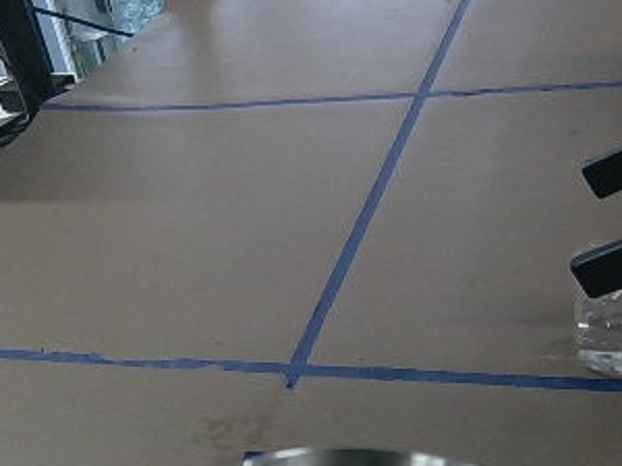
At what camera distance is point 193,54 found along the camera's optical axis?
43.24 inches

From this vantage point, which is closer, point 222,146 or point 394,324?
point 394,324

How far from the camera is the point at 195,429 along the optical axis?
52.7 cm

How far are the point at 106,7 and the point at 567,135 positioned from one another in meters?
0.755

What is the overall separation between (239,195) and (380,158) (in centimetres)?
11.7

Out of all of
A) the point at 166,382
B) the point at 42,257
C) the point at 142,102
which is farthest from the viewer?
the point at 142,102

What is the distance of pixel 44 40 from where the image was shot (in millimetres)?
1194

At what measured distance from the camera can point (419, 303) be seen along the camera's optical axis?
1.967 feet

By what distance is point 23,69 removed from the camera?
1101 millimetres

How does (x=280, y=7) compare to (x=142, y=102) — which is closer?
(x=142, y=102)

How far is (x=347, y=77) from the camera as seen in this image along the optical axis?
0.954m

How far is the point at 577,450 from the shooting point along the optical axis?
466 millimetres

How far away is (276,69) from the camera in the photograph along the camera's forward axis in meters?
1.011

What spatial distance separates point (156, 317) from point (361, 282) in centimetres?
13.8

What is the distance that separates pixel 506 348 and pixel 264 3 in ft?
2.566

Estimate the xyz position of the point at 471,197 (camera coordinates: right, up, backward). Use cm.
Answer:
(11.6, 2.5, -70.7)

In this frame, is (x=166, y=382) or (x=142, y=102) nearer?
(x=166, y=382)

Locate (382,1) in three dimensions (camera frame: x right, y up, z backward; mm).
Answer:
(81, 264, -1148)

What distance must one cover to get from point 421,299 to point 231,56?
0.541 meters

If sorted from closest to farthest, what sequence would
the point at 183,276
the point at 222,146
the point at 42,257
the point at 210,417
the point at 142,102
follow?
the point at 210,417, the point at 183,276, the point at 42,257, the point at 222,146, the point at 142,102

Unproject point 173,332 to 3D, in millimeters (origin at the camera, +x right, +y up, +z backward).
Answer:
(-89, -64, -617)

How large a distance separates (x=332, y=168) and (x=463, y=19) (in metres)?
0.338

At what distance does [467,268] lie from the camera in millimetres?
626
